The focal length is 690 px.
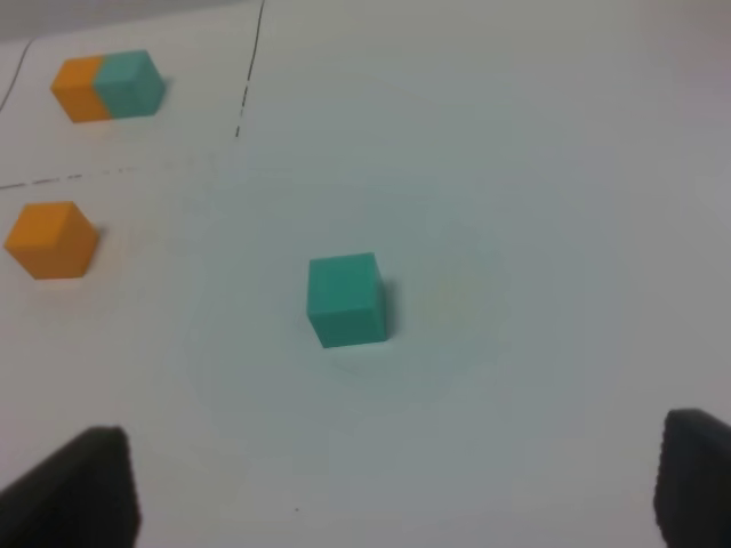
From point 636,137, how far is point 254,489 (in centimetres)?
36.6

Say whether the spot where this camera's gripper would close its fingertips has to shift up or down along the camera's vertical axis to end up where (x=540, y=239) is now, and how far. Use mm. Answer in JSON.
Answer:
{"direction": "up", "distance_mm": 57}

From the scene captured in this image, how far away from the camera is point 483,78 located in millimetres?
586

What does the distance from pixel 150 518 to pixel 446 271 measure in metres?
0.236

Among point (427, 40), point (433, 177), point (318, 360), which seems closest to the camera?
point (318, 360)

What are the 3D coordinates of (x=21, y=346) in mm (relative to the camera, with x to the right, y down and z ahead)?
(-238, 47, 484)

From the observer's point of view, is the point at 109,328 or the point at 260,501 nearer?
the point at 260,501

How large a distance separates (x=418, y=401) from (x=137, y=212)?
0.286 metres

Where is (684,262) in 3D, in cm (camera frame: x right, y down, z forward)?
(20.2, -1.0, 43.6)

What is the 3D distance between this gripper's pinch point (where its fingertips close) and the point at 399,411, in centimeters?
28.9

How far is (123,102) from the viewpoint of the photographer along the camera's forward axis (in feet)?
2.027

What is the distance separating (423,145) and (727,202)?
21.8 centimetres

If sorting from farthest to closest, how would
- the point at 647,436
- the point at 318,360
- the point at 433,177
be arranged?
1. the point at 433,177
2. the point at 318,360
3. the point at 647,436

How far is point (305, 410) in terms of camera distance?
0.415 meters

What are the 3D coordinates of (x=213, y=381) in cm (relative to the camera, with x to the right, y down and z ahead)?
(-9.6, 6.6, 43.9)

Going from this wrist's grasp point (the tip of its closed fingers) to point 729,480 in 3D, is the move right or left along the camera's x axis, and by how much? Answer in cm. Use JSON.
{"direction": "right", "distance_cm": 4.7}

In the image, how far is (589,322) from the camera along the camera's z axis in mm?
421

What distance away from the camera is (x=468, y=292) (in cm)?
44.9

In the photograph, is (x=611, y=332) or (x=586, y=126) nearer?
(x=611, y=332)

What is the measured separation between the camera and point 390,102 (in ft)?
1.925

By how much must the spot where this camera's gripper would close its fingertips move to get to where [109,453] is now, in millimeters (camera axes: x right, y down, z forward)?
(-44, -3, -11)

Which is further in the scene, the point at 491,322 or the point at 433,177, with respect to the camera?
the point at 433,177

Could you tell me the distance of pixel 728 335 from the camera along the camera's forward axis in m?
0.400

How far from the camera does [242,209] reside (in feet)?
1.754

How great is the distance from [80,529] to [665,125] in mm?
515

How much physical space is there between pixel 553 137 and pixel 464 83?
102 mm

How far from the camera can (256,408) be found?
42.2 cm
